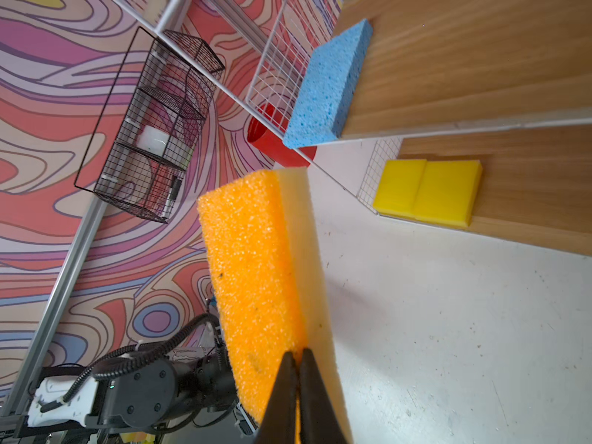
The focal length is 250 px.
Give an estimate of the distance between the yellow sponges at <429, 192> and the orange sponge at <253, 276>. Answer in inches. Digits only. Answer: 14.2
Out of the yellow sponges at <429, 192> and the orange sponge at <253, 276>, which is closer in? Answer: orange sponge
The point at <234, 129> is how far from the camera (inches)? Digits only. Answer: 29.5
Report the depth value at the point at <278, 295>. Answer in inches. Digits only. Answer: 3.6
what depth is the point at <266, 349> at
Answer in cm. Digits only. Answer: 10.0
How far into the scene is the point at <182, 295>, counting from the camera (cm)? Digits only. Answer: 73.8
